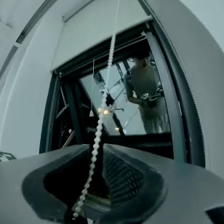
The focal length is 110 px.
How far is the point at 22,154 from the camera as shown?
1.636 feet

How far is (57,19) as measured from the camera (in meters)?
0.797

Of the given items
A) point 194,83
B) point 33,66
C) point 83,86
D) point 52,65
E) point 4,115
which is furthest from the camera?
point 83,86

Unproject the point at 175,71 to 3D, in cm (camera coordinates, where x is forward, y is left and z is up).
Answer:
(32.4, -21.2, 12.4)

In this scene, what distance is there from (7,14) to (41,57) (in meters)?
1.333

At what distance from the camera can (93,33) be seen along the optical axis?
572 millimetres

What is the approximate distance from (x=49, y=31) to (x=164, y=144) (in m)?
1.417

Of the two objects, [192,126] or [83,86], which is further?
[83,86]

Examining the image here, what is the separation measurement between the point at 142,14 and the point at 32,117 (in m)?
0.858

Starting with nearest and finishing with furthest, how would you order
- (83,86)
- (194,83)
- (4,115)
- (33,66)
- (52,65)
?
(194,83) < (4,115) < (33,66) < (52,65) < (83,86)

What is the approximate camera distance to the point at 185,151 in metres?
0.306

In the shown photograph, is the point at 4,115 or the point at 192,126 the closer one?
the point at 192,126

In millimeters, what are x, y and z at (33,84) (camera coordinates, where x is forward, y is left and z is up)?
(596, 516, 164)

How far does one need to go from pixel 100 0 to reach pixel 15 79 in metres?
0.913

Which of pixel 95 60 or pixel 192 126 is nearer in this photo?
pixel 192 126

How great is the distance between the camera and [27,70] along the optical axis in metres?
0.560

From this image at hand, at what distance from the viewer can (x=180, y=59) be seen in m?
0.308

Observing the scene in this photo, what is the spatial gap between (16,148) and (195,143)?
0.772 metres

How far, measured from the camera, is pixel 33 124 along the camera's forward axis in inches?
23.14

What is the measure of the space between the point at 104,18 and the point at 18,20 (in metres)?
1.526

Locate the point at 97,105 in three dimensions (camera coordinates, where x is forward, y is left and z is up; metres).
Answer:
(1.137, 0.147, 0.062)

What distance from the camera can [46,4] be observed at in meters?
0.754

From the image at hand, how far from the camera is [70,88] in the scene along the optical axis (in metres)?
0.839
